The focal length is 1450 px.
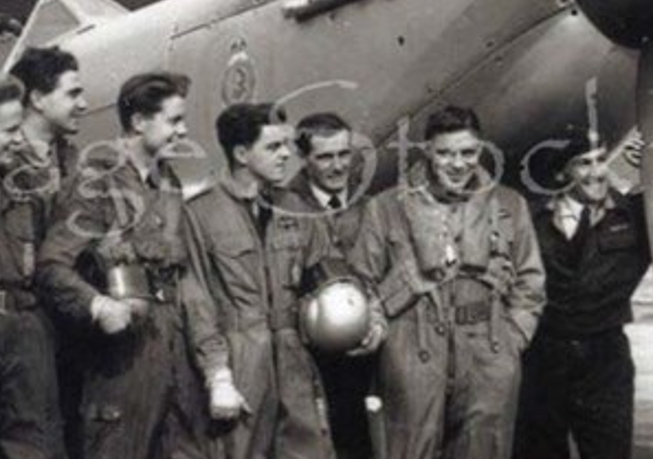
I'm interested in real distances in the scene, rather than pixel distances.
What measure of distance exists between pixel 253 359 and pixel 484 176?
1.11 metres

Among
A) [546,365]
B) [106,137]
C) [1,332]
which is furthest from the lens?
[106,137]

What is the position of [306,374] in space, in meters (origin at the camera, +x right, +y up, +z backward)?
(-0.07, -0.48, -4.79)

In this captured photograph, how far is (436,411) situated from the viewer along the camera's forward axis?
483 cm

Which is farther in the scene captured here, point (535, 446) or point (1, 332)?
point (535, 446)

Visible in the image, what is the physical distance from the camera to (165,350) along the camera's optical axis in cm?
464

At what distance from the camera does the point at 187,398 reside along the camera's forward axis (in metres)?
4.69

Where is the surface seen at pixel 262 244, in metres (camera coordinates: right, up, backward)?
(-0.21, -0.05, -4.85)

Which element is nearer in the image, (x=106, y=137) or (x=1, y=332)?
(x=1, y=332)

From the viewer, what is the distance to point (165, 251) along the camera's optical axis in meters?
4.69

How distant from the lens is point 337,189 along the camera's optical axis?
510 cm

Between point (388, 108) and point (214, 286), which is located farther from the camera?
point (388, 108)

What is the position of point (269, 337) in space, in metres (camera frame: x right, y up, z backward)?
(-0.19, -0.35, -4.76)

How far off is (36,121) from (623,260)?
6.92 feet

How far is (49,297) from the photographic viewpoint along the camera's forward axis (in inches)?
176

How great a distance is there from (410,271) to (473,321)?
0.28 meters

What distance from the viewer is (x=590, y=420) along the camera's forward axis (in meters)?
5.02

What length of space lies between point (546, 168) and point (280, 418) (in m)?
1.60

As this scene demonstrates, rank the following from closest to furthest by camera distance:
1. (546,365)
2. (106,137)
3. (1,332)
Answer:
(1,332)
(546,365)
(106,137)

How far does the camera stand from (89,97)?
7393mm

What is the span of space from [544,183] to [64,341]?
2000 millimetres

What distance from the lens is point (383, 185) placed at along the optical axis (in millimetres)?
5888

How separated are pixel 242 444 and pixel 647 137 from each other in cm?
183
